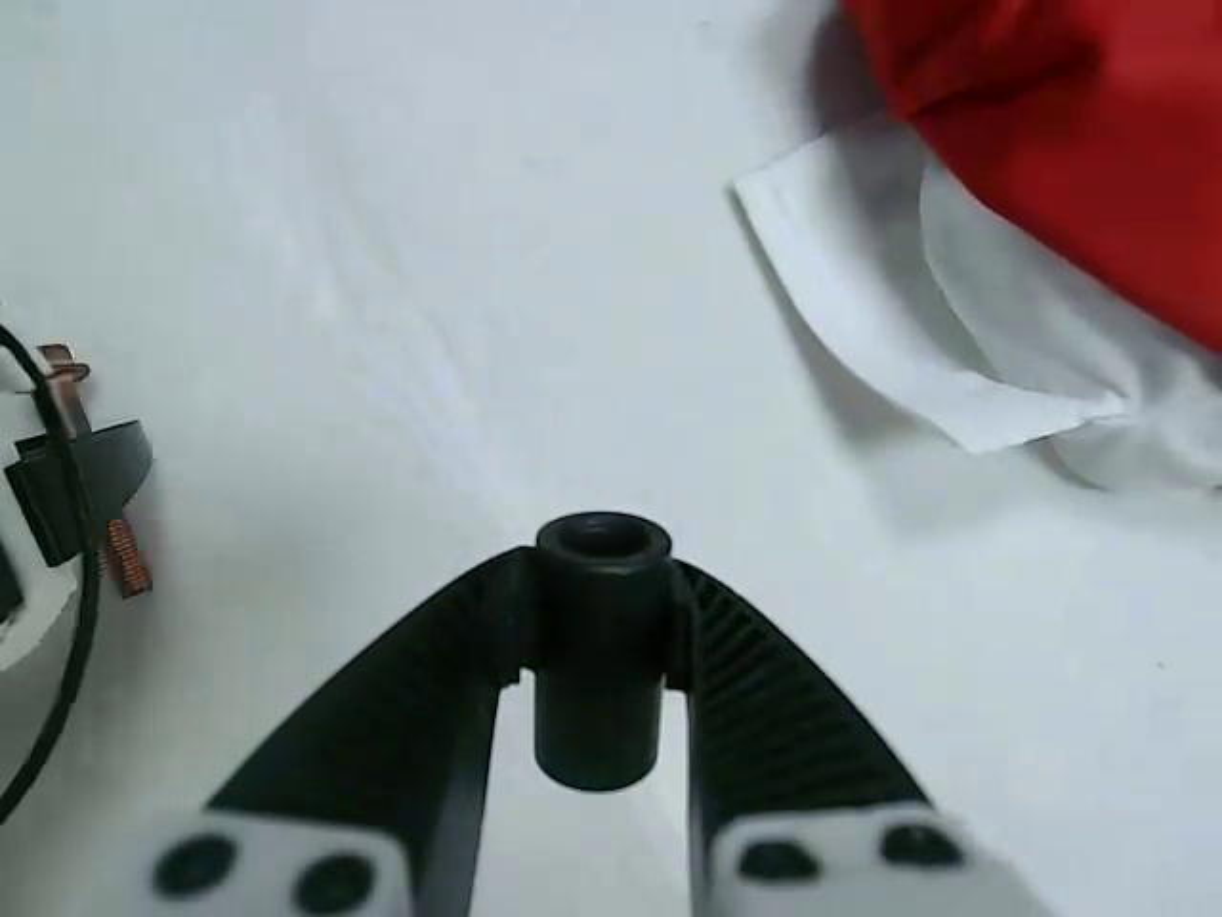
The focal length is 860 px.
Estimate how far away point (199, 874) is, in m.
0.071
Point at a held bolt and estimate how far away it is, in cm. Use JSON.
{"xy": [71, 383], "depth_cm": 24.8}
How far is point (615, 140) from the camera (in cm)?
26.4
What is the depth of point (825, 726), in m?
0.096
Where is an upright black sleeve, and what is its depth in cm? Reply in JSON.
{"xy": [602, 660], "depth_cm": 12.6}
